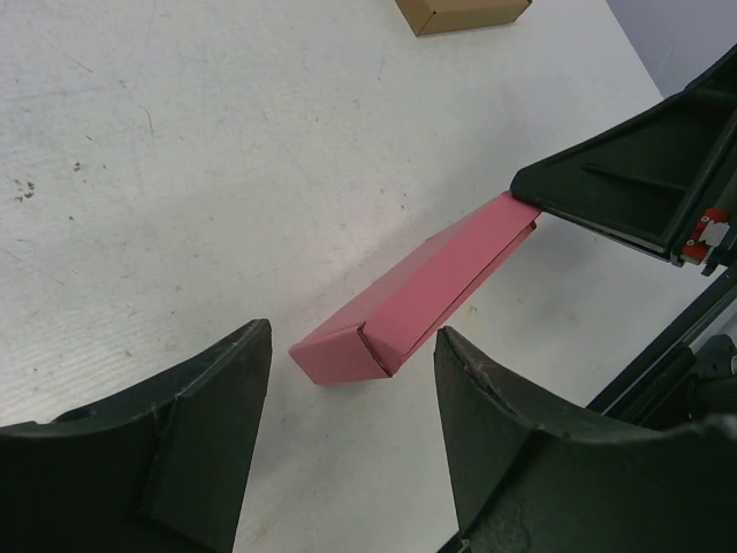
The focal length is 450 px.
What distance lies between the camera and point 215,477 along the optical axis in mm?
99

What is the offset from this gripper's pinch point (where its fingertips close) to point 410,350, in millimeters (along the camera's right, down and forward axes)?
(22, 9, 22)

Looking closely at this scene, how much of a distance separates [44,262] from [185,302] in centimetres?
6.5

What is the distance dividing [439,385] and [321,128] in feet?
0.709

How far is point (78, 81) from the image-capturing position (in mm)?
240

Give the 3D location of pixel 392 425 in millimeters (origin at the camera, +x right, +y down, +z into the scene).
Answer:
(15, 83, 263)

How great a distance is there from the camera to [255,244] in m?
0.257

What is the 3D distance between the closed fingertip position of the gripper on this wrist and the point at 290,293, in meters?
0.115

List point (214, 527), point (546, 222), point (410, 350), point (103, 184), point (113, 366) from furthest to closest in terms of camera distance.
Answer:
point (546, 222), point (103, 184), point (113, 366), point (410, 350), point (214, 527)

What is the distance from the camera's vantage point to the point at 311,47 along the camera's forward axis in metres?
0.317

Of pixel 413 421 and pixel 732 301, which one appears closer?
pixel 413 421

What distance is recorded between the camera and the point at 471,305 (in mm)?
312

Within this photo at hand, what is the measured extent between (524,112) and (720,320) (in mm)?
291

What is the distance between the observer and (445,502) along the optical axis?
0.264 metres

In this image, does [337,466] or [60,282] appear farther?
[337,466]

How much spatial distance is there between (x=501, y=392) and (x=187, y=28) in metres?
0.295

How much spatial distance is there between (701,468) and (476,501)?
64mm

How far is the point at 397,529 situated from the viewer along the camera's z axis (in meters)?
0.247

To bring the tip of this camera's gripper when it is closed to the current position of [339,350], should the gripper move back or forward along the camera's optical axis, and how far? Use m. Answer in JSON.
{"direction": "forward", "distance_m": 0.053}

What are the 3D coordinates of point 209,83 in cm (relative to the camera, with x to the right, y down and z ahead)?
(-9.6, -12.1, 27.4)

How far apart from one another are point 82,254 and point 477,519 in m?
0.213

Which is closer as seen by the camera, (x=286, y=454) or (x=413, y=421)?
(x=286, y=454)

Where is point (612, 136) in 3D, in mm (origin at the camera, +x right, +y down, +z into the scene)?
(110, -65, 200)

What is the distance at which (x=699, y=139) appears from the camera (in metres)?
0.180

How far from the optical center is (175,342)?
22.4 cm

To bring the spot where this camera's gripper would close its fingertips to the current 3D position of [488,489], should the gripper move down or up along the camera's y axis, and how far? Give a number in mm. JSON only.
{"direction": "down", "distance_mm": 20}

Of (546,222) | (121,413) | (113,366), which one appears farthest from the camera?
(546,222)
